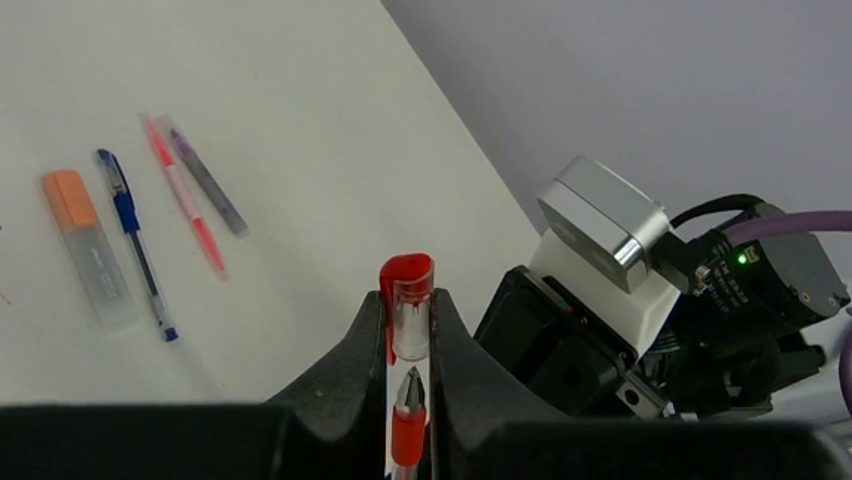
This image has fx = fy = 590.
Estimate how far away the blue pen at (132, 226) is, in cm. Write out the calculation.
Actual size ≈ 15.1 cm
Opposite edges: (104, 150), (175, 340)
Size in the image = √((175 − 104)² + (340 − 150)²) = 203 px
Depth = focal length × actual size ÷ size in the image = 590 × 15.1 ÷ 203 = 43.9 cm
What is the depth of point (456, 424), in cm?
6.9
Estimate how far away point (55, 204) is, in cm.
38.7
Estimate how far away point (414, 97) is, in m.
0.75
